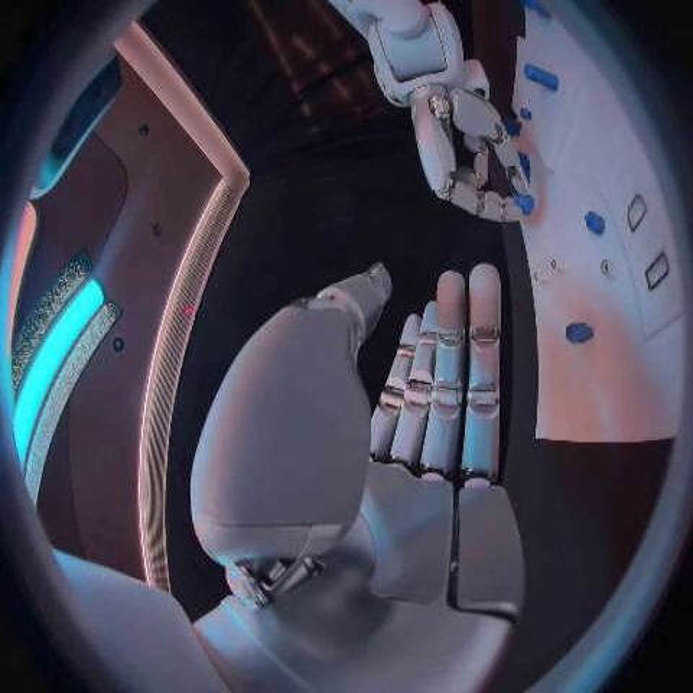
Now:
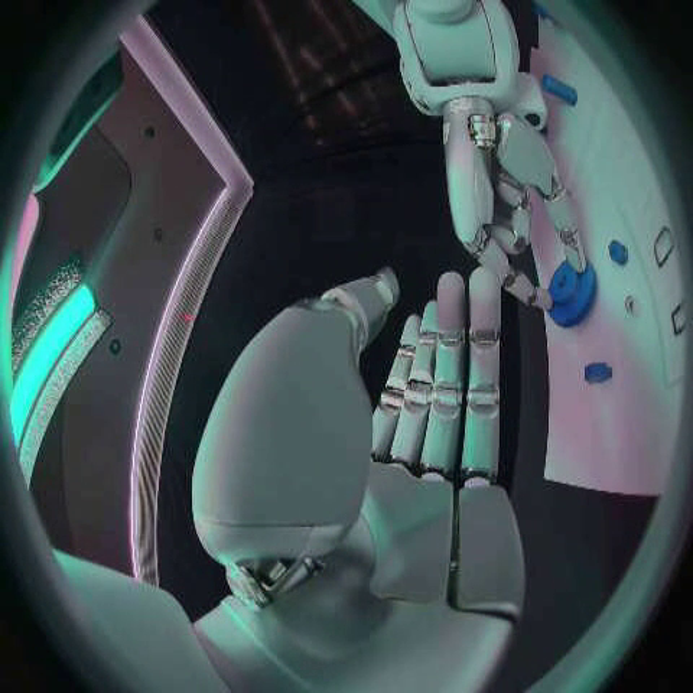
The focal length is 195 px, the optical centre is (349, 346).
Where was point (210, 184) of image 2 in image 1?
[207, 177]
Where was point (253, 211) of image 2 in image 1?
[250, 202]
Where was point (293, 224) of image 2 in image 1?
[291, 213]
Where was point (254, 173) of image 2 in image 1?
[250, 164]
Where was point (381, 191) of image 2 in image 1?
[377, 177]
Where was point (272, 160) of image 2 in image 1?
[267, 151]
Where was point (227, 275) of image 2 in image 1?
[226, 266]
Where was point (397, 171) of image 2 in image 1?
[392, 156]
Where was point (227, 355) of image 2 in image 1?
[229, 345]
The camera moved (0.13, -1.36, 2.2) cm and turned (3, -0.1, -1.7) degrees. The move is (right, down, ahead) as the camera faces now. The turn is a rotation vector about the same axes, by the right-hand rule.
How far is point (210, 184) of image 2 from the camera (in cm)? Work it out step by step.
Same point in image 1: (207, 177)
Lens distortion: too large to triangulate
Estimated depth ≈ 96.8 cm
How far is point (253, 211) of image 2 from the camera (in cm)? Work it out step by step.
Same point in image 1: (250, 202)
Lens distortion: too large to triangulate
Estimated depth ≈ 118.1 cm
